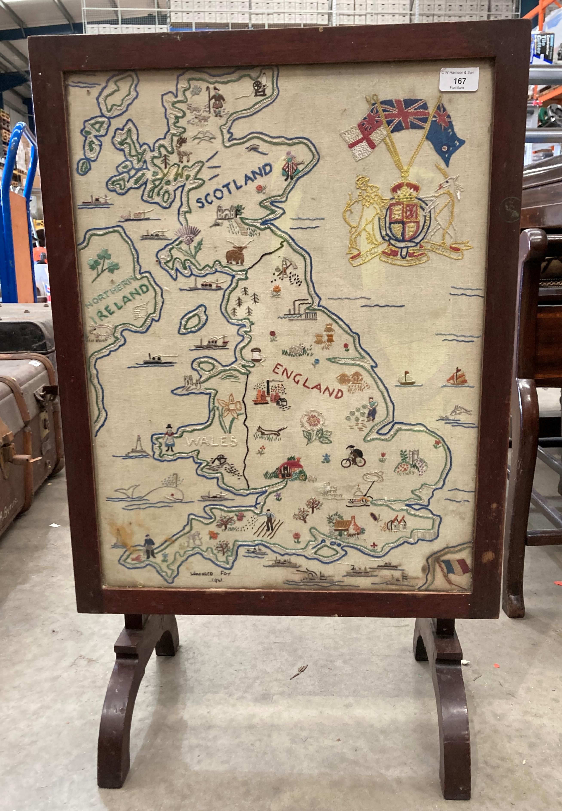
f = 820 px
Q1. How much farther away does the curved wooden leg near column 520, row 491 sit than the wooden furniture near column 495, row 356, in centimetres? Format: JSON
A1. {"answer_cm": 45}

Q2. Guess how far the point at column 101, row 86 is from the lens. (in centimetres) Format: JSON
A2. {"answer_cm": 80}

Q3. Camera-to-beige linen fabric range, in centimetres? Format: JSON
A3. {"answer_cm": 84}

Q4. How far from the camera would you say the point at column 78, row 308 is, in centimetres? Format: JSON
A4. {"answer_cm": 84}

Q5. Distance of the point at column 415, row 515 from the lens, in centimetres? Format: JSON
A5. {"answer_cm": 88}

